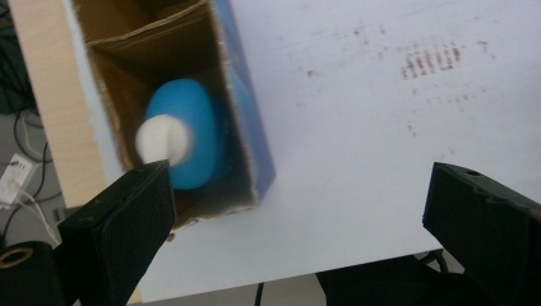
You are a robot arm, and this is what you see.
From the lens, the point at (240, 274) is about 38.2cm away.
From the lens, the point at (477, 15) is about 33.5cm away.
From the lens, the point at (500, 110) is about 34.1cm away.
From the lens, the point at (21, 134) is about 111.1cm away.
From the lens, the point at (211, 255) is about 38.3cm away.
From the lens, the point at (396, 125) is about 35.0cm away.
